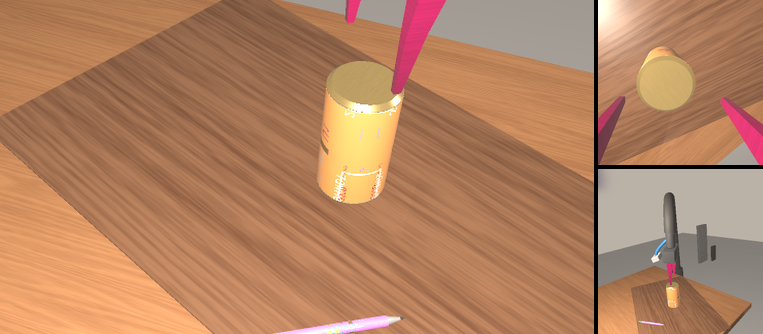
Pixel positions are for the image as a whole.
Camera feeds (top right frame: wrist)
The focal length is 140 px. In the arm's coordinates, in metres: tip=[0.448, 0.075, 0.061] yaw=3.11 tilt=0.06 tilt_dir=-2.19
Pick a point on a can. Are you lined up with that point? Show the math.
Can: at (665, 80)
Going straight down, the gripper lands at: (670, 89)
Error right in the picture ≈ -0.005 m
Error up in the picture ≈ 0.011 m
Picture right, in the arm's axes = (cos(yaw), sin(yaw)) = (cos(3.11), sin(3.11)) = (-1.000, 0.032)
Picture up, in the arm's axes = (-sin(yaw), cos(yaw)) = (-0.032, -1.000)
Move = error right × picture right + error up × picture up = -0.005 × (-1.000, 0.032) + 0.011 × (-0.032, -1.000) = (0.005, -0.011) m
New position = tip + move = (0.448, 0.075) + (0.005, -0.011) = (0.453, 0.064) m
Length of the move = √(0.005² + (-0.011)²) = 0.012 m
Lined up (within 0.02 m)? 0.012 < 0.02, so yes
